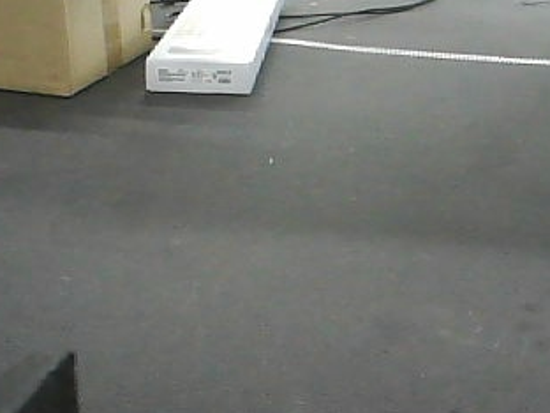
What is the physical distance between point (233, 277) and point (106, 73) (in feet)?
1.872

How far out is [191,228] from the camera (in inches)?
31.65

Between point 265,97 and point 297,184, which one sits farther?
point 265,97

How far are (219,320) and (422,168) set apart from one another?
0.353 metres

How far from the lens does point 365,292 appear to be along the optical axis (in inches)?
27.55

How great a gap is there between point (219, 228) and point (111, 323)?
171 mm

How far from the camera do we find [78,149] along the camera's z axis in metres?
0.972

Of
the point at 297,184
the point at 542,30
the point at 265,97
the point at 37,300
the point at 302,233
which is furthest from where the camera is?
the point at 542,30

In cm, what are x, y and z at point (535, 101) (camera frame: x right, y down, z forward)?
(34.0, -13.8, 111.9)

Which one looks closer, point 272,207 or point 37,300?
point 37,300

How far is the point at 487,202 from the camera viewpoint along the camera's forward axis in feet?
2.790

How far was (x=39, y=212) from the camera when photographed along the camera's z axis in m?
0.835

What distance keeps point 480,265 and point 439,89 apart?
0.488m

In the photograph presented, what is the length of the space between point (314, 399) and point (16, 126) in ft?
1.989

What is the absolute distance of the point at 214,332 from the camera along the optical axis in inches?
25.53

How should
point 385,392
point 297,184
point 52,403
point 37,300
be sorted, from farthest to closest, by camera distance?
point 297,184, point 37,300, point 385,392, point 52,403

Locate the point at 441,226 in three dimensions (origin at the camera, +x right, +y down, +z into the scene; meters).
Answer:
(0.155, 0.019, 0.804)

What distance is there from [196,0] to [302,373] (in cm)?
92.7

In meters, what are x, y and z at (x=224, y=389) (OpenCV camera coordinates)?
(-0.033, 0.122, 0.588)

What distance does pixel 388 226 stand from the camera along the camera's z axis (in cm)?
80.5

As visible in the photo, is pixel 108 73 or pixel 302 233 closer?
pixel 302 233

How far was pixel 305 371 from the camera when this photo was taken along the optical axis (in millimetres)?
605

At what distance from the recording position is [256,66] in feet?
3.833
